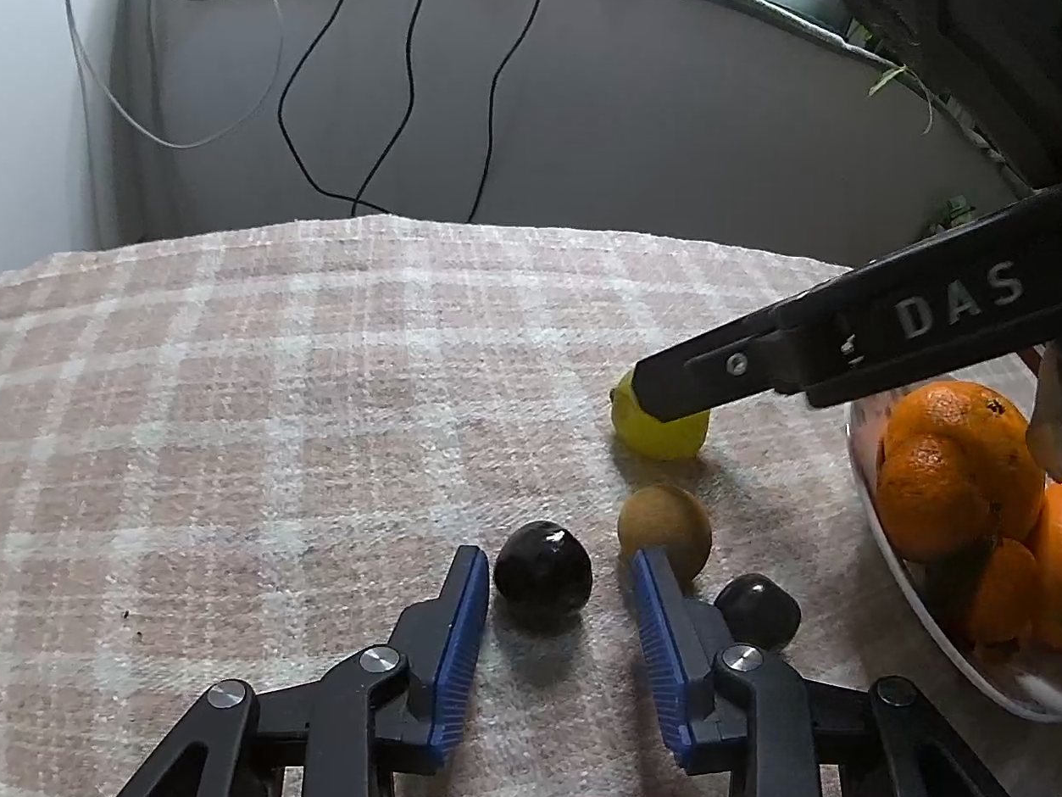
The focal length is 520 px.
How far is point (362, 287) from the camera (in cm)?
19.8
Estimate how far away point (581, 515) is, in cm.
15.2
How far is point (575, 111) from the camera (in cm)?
47.0
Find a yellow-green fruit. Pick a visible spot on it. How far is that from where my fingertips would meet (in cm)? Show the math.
Where the fingertips would meet: at (561, 562), depth ≈ 13.1 cm
Yellow-green fruit: at (653, 438), depth ≈ 16.2 cm
Ahead = object depth - fingertip depth = 16.2 - 13.1 = 3.1 cm
Right of the fingertips ≈ 2.9 cm
Down from the fingertips ≈ -3.1 cm
Total distance = sqrt(ahead^2 + right^2 + down^2) = sqrt(3.1^2 + 2.9^2 + (-3.1)^2) = 5.3 cm
